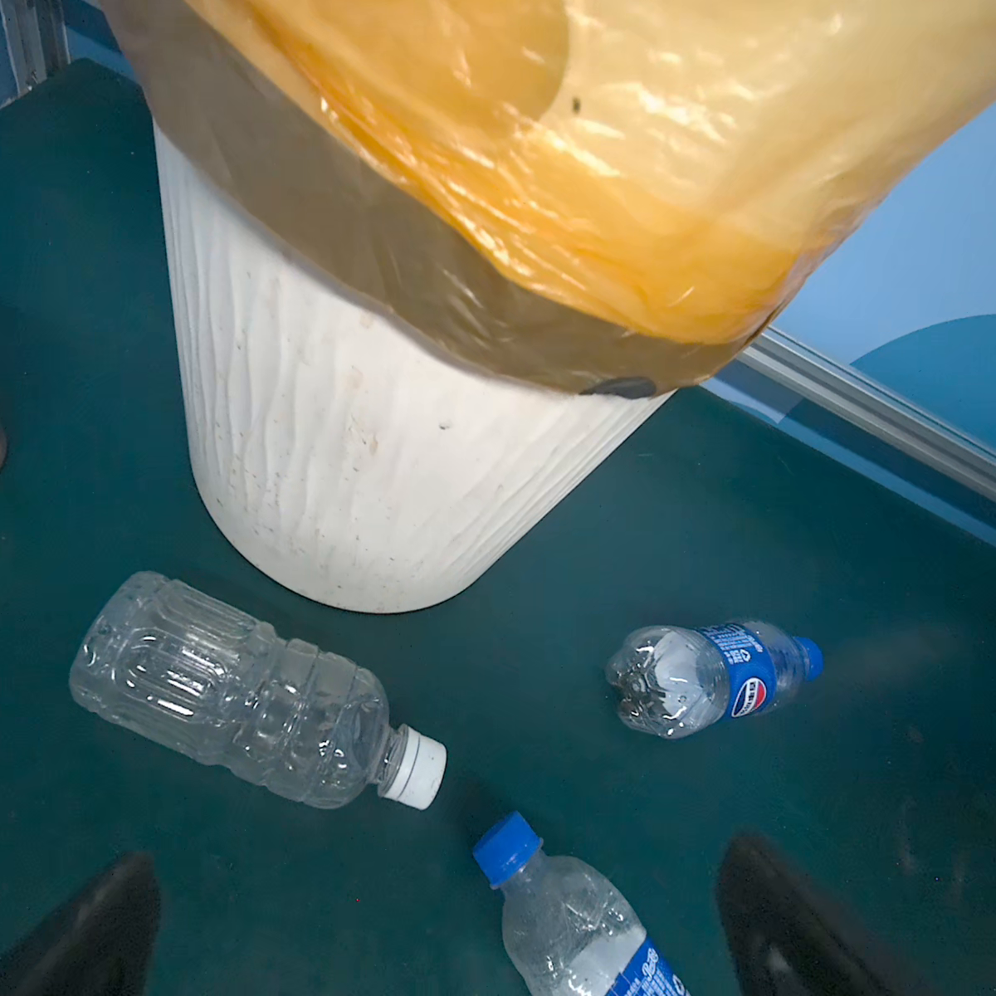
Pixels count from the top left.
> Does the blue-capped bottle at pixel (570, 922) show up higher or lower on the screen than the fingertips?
Lower.
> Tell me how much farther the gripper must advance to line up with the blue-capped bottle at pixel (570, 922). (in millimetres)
About 82 mm.
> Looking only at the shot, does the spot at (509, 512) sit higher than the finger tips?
Yes.
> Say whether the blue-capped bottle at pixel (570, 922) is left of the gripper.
no
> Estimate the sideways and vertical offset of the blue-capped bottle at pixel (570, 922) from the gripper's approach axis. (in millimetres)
Right 61 mm and down 159 mm.
